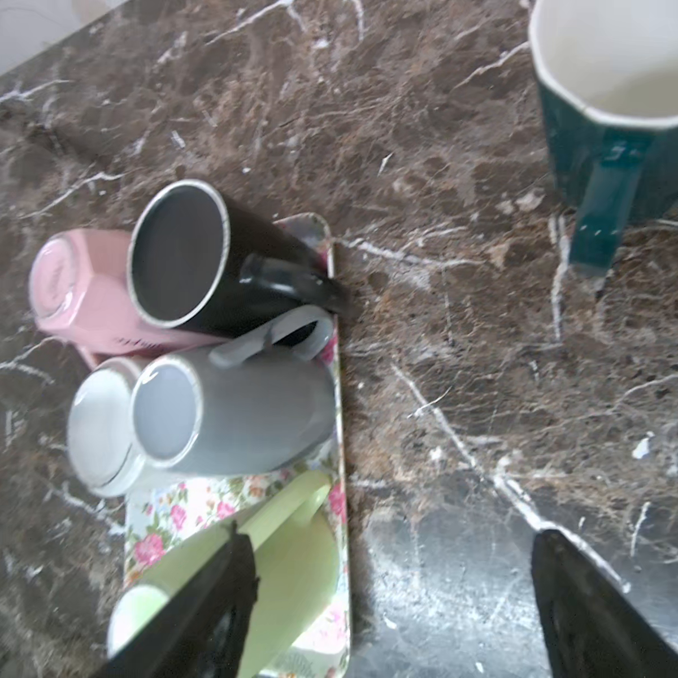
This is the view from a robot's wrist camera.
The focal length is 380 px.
Question: If you trim the photo inward from its right edge, which gets cut off first, the green mug at pixel (x=285, y=617) or the handle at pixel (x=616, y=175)? Return JSON.
Answer: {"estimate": "the handle"}

Question: From the camera's view, which way should the handle not be slid if it is meant to get closer to the green mug at pixel (x=285, y=617) sideways: left or right? Return JSON.
Answer: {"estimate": "right"}

Question: Panning which way, right or left, would be sensible if you want the floral tray at pixel (x=168, y=514) centred in the shot? Return JSON.
Answer: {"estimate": "left"}

Question: Because of the pink mug at pixel (x=81, y=304), which side of the frame is the safe lane, right or left? Return JSON.
Answer: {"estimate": "right"}

Question: If you stood opposite the camera facing the lens, which side is the pink mug at pixel (x=81, y=304) on, left or right? Return JSON.
Answer: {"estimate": "right"}

Question: Suppose a robot must pull the floral tray at pixel (x=168, y=514), not push it, so it ends up further off-centre in the image. Which side of the floral tray at pixel (x=168, y=514) should the gripper hold, right or left? Return JSON.
Answer: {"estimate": "left"}

